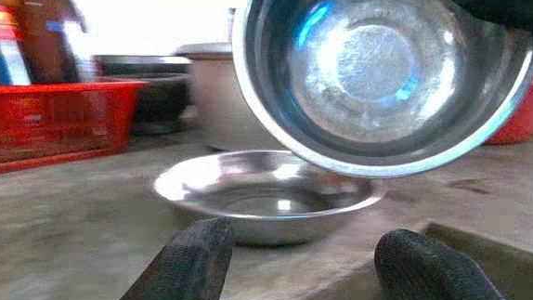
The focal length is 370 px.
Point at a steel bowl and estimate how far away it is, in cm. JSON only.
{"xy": [279, 200], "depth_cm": 30.9}
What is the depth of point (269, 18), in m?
0.202
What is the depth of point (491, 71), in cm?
18.2
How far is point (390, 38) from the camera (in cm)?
21.1
